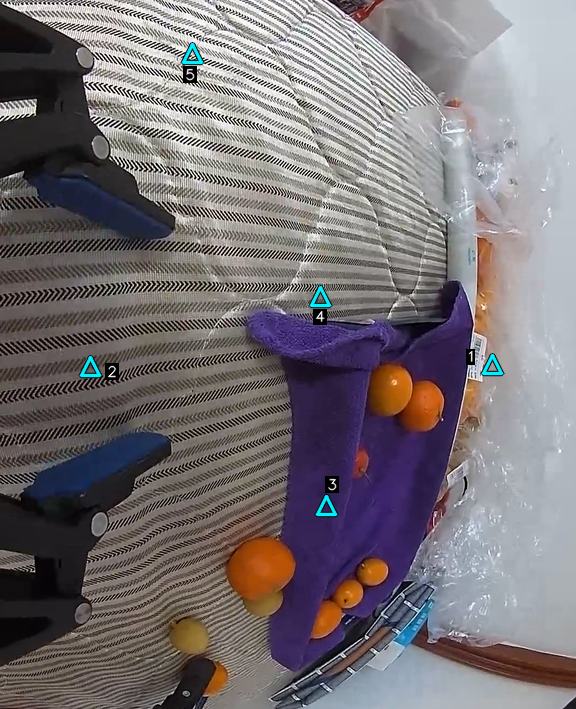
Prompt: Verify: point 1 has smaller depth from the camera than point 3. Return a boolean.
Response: False

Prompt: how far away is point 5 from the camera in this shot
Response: 10.1 cm

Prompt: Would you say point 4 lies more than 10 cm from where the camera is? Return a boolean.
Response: True

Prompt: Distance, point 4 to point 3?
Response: 11.8 cm

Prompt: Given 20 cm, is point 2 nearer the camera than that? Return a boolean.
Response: True

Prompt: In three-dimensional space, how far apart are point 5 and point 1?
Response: 44.4 cm

